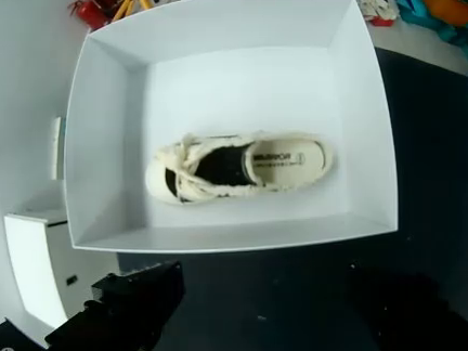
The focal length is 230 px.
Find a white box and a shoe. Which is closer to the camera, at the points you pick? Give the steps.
White box: pixel (247, 61), depth ≈ 33.8 cm
Shoe: pixel (196, 169), depth ≈ 27.9 cm
Compare the depths: 27.9 < 33.8
Closer: shoe
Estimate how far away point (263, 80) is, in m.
0.339
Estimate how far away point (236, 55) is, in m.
0.338
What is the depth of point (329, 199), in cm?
34.2
